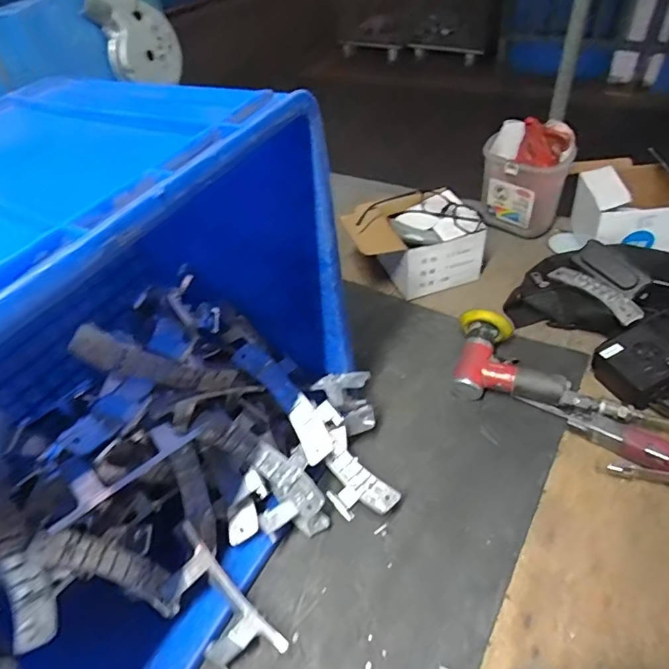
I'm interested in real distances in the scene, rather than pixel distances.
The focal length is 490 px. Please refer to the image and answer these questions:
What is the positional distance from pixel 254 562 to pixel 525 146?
75.6 cm

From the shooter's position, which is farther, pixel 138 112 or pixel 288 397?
pixel 288 397

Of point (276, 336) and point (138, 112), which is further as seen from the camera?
point (276, 336)

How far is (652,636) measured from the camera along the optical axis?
43.1 centimetres

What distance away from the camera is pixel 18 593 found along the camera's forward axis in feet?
1.370

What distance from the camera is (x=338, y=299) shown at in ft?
1.602

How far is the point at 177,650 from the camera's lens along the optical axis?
0.461 metres

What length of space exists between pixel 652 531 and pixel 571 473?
0.288 feet

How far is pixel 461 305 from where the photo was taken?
0.792 metres

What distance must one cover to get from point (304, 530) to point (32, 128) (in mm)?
450

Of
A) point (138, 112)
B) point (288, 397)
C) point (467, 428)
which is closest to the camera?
point (138, 112)

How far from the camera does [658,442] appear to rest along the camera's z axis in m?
0.523

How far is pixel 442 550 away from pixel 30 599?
1.265 feet

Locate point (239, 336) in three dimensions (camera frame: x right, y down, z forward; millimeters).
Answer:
(-108, 3, 559)

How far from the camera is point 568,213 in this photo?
89.3 centimetres

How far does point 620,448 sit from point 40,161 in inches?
24.03

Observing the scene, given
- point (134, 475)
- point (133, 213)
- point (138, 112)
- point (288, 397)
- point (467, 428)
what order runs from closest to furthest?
point (133, 213) < point (138, 112) < point (134, 475) < point (288, 397) < point (467, 428)

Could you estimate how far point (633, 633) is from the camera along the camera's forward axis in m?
0.435

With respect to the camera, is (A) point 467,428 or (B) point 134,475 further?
(A) point 467,428

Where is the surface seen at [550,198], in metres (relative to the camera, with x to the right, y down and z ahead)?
(0.369, -0.232, 0.839)

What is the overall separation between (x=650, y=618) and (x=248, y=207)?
54.7cm

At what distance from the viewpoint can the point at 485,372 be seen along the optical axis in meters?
0.621

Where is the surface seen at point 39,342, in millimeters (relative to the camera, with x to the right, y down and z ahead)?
(-323, 9, 537)
